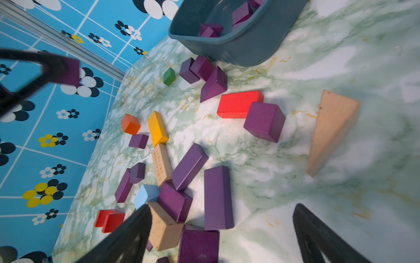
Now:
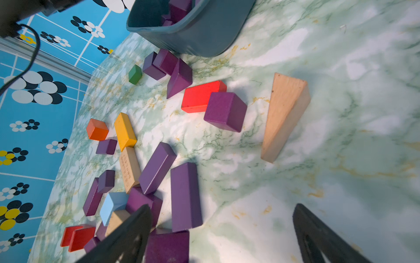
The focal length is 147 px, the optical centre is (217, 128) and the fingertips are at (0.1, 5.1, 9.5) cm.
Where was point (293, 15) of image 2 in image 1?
[339, 32]
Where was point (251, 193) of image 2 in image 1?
[287, 204]
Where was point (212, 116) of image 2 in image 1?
[253, 125]
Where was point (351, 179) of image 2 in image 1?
[403, 205]
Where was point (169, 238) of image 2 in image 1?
[201, 235]
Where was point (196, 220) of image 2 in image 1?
[229, 222]
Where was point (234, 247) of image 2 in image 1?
[267, 255]
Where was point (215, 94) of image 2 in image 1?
[256, 104]
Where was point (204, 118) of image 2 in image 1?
[244, 126]
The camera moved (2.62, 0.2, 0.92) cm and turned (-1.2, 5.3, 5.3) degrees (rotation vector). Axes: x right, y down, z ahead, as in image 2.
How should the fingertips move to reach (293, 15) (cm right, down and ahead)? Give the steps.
Match in image 1: (339, 32)
Lens distortion: small, but non-square pixels can throw off triangulation
Depth ≈ 15.7 cm
Right of the camera ≈ 8.0 cm
Down from the camera ≈ -11.3 cm
Offset = (right, down, depth) − fingertips = (8.0, -11.3, 15.7) − (0.1, 5.1, 9.5) = (7.9, -16.4, 6.2) cm
Between the fingers? no
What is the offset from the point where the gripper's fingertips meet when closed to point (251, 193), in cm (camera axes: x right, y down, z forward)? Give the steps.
Match in image 1: (287, 204)
Lens distortion: small
Without the rotation = (287, 204) rotated by (1.2, -5.3, -5.3) degrees = (277, 191)
Shift in x = 277 − 251 = 26 px
Pixels from centre = 277 − 217 = 60 px
Depth = (focal length × move right − pixels from centre × move ahead) / shift = (147 × 2.62 − 60 × 0.92) / 26 = (385.14 − 55.2) / 26 = 329.94 / 26 = 12.7 cm
Right of the camera ≈ 2.9 cm
Down from the camera ≈ 5.2 cm
Offset = (right, down, depth) − fingertips = (2.9, 5.2, 12.7) − (0.1, 5.1, 9.5) = (2.8, 0.1, 3.2) cm
Between the fingers? no
